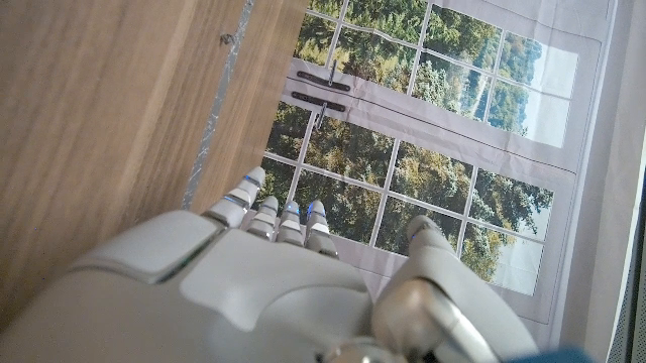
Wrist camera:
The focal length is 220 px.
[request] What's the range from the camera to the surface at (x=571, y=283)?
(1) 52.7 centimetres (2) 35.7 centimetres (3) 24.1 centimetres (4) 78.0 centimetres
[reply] 1
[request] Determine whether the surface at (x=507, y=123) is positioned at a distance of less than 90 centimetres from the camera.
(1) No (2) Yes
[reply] 2
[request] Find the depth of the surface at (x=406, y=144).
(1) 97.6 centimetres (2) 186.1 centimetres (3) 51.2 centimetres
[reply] 3
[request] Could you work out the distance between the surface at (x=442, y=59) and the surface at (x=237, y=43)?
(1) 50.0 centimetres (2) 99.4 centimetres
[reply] 1
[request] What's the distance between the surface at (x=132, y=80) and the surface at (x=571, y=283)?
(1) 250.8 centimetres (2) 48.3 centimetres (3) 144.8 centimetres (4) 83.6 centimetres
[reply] 4
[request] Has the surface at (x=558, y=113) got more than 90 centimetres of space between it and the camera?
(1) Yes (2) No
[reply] 2
